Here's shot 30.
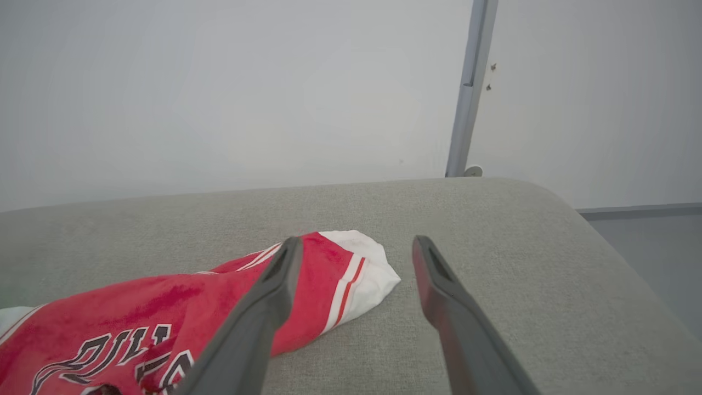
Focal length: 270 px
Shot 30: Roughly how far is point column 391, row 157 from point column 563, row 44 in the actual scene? 0.395m
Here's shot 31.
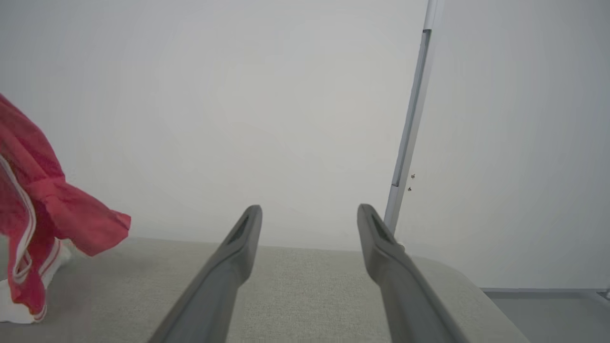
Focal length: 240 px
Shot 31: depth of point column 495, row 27 0.531m
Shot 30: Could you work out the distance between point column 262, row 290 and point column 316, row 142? 0.510m
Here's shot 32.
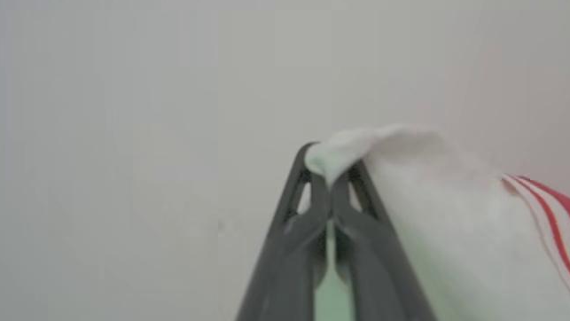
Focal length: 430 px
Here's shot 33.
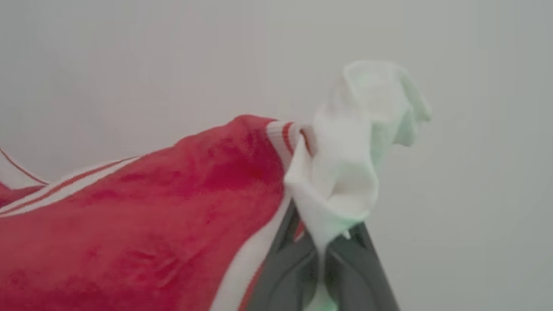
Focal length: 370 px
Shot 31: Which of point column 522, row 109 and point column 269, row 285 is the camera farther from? point column 522, row 109
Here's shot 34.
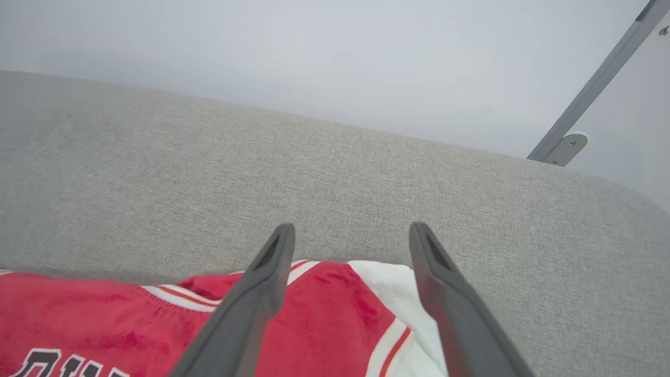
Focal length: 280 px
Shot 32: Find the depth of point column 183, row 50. 0.307m
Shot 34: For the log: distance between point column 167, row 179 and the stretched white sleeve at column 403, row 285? 0.239m
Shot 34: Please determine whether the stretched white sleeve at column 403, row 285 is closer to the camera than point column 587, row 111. yes
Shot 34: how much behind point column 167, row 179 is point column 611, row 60 0.100m
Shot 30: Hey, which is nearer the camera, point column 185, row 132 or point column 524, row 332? point column 524, row 332
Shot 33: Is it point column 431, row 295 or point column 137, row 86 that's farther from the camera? point column 137, row 86
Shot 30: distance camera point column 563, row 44 0.510m
